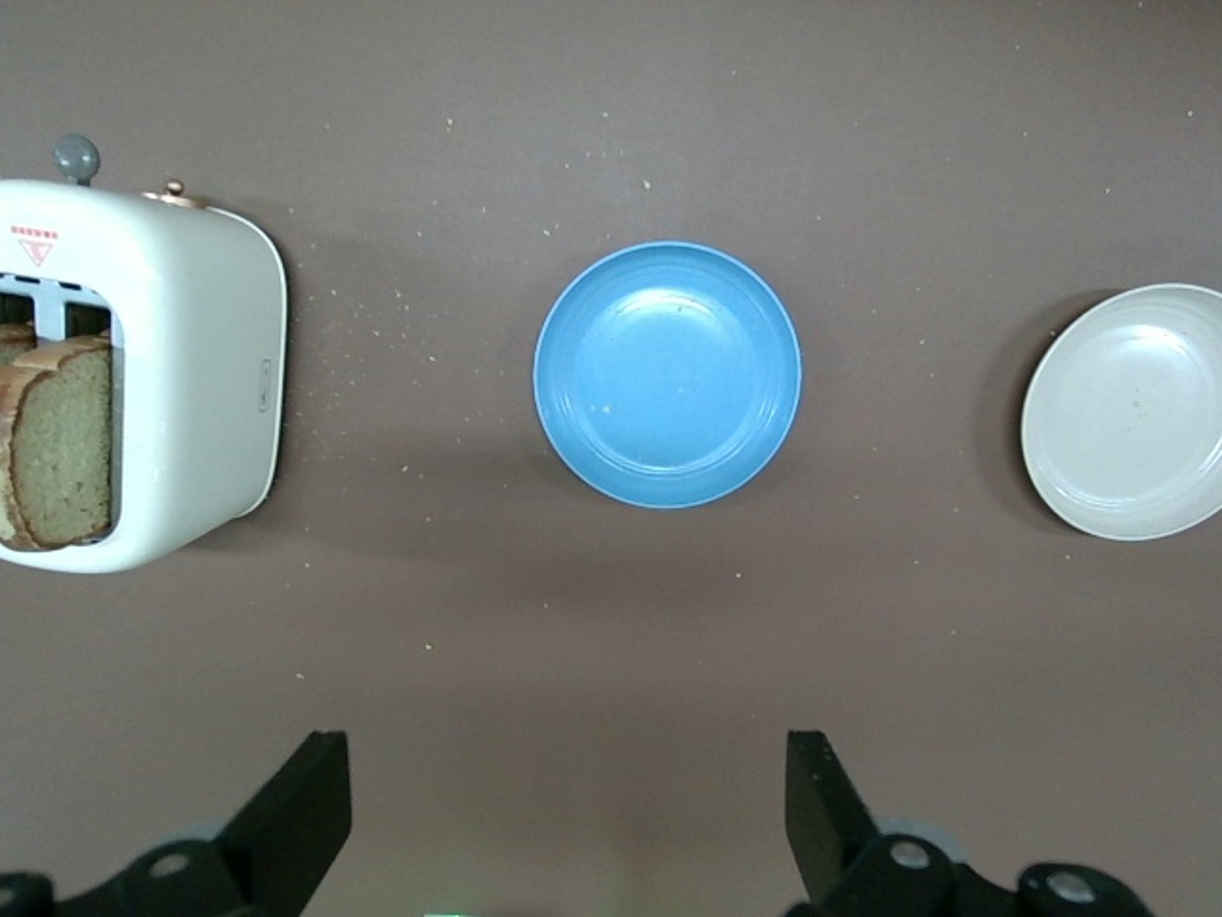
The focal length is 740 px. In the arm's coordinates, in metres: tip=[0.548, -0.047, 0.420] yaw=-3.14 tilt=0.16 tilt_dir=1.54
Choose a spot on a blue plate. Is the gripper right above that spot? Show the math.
Blue plate: at (669, 358)
Where the gripper would land: (606, 411)
Offset right in the image ≈ 0.049 m
Offset up in the image ≈ 0.040 m
Image right, in the arm's axes = (cos(yaw), sin(yaw)) = (cos(-3.14), sin(-3.14)) = (-1.000, -0.002)
Image up, in the arm's axes = (-sin(yaw), cos(yaw)) = (0.002, -1.000)
Move = offset right · image right + offset up · image up = 0.049 · (-1.000, -0.002) + 0.040 · (0.002, -1.000) = (-0.049, -0.040) m
New position = tip + move = (0.548, -0.047) + (-0.049, -0.040) = (0.499, -0.087) m
Distance to move = √((-0.049)² + (-0.040)²) = 0.063 m
Lined up (within 0.02 m)? 0.063 ≥ 0.02, so no
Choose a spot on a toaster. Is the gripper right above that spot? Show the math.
Toaster: at (163, 268)
Where the gripper would land: (606, 411)
Offset right in the image ≈ -0.239 m
Offset up in the image ≈ 0.111 m
Image right, in the arm's axes = (cos(yaw), sin(yaw)) = (cos(-3.14), sin(-3.14)) = (-1.000, -0.002)
Image up, in the arm's axes = (-sin(yaw), cos(yaw)) = (0.002, -1.000)
Move = offset right · image right + offset up · image up = -0.239 · (-1.000, -0.002) + 0.111 · (0.002, -1.000) = (0.239, -0.111) m
New position = tip + move = (0.548, -0.047) + (0.239, -0.111) = (0.787, -0.158) m
Distance to move = √(0.239² + (-0.111)²) = 0.264 m
Lined up (within 0.02 m)? 0.264 ≥ 0.02, so no
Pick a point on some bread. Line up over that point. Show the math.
Bread: at (58, 386)
Where the gripper would land: (606, 411)
Offset right in the image ≈ -0.276 m
Offset up in the image ≈ 0.053 m
Image right, in the arm's axes = (cos(yaw), sin(yaw)) = (cos(-3.14), sin(-3.14)) = (-1.000, -0.002)
Image up, in the arm's axes = (-sin(yaw), cos(yaw)) = (0.002, -1.000)
Move = offset right · image right + offset up · image up = -0.276 · (-1.000, -0.002) + 0.053 · (0.002, -1.000) = (0.276, -0.052) m
New position = tip + move = (0.548, -0.047) + (0.276, -0.052) = (0.824, -0.099) m
Distance to move = √(0.276² + (-0.052)²) = 0.281 m
Lined up before moving (within 0.02 m)? 0.281 ≥ 0.02, so no
